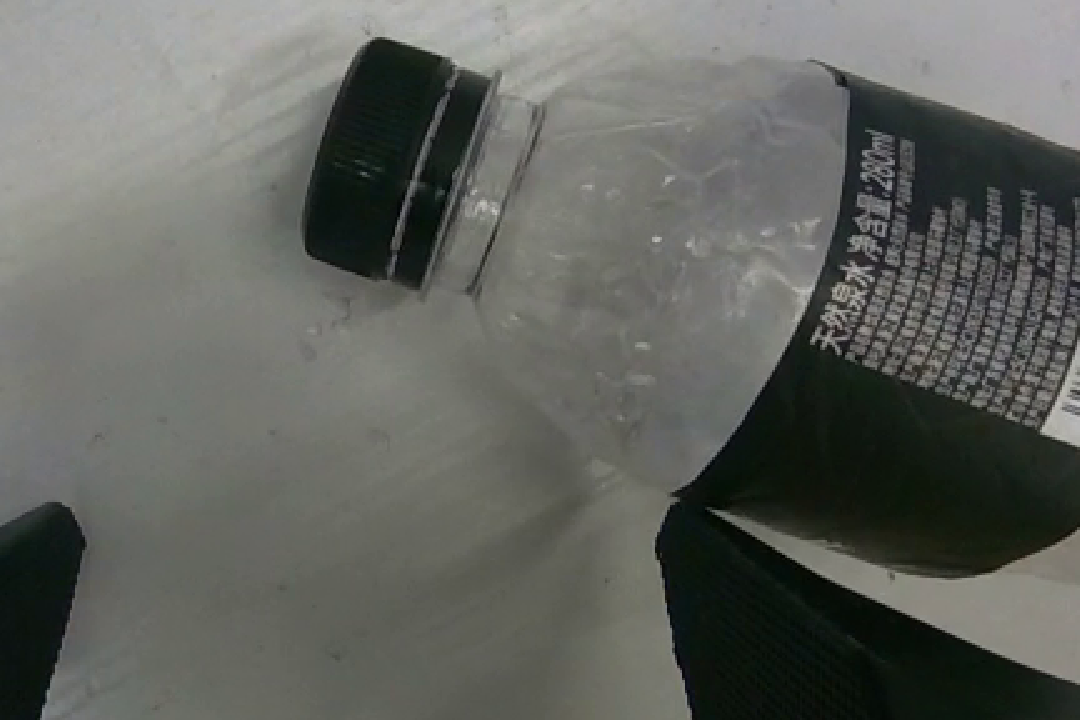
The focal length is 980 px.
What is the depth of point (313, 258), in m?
0.138
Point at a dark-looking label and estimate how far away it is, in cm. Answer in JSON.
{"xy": [958, 398], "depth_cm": 10.9}
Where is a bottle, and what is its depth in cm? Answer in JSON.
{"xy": [853, 313], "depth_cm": 11.1}
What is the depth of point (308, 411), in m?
0.156
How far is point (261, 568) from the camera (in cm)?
15.8
